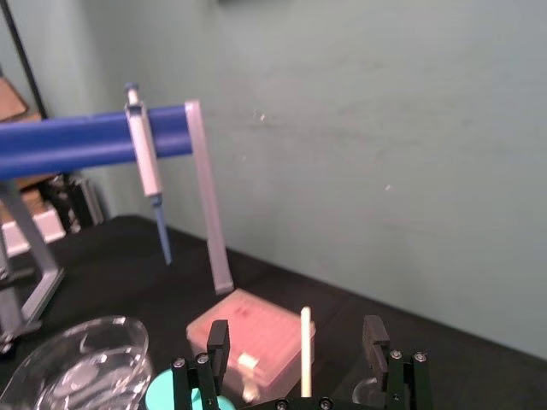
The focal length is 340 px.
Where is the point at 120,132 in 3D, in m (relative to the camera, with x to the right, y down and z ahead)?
(-0.210, -0.105, 0.451)

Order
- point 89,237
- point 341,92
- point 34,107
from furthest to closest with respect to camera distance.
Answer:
1. point 34,107
2. point 89,237
3. point 341,92

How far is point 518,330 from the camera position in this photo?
63.9 centimetres

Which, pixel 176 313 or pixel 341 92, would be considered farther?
pixel 341 92

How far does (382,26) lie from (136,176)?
1079 mm

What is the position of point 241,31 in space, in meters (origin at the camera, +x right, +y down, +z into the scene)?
(-0.082, -0.415, 0.773)

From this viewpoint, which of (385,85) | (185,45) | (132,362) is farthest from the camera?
(185,45)

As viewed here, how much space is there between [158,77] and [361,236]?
764mm

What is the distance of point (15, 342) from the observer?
0.322m

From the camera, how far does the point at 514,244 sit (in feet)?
1.929

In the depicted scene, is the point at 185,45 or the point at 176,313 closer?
the point at 176,313

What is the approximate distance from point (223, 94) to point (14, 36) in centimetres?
57.7

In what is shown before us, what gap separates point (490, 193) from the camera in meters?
0.583

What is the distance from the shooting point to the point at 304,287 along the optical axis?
20.02 inches

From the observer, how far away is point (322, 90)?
70.4cm

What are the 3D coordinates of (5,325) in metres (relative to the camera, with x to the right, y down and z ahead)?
(-0.355, 0.150, 0.436)

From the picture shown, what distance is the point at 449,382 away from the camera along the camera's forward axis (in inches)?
13.39

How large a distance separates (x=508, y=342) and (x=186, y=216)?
993 mm

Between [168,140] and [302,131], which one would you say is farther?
[302,131]

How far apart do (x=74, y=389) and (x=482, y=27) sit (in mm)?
676

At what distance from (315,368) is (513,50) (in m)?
0.530

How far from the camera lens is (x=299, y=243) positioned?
0.912 m

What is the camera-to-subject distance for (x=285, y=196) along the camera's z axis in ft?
2.881
